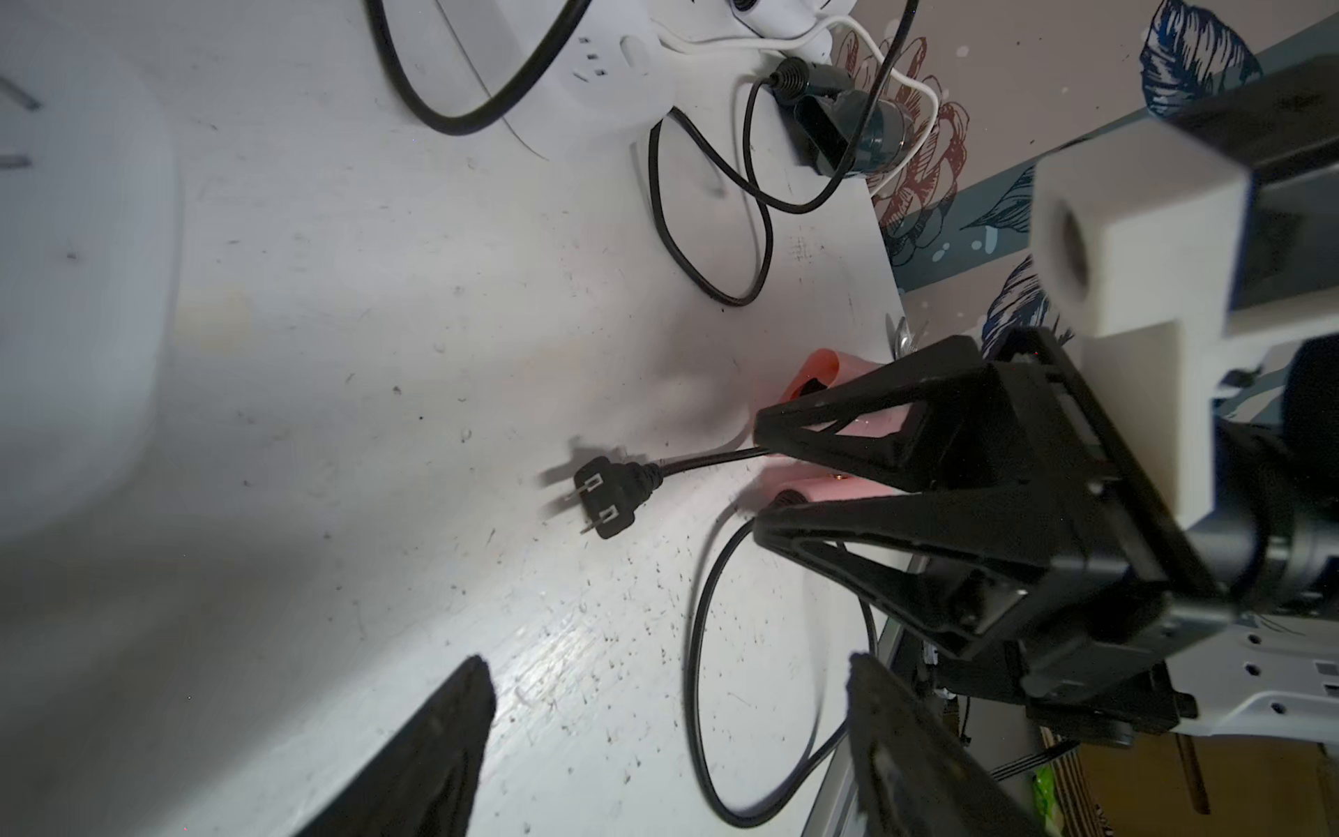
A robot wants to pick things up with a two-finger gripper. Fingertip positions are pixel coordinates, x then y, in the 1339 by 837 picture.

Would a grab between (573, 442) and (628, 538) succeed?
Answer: Yes

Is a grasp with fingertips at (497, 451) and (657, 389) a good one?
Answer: No

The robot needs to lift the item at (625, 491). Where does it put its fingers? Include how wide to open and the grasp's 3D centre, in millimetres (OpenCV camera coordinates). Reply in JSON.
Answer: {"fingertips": [[585, 425], [642, 530]], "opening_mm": 50, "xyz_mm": [-22, 27, 197]}

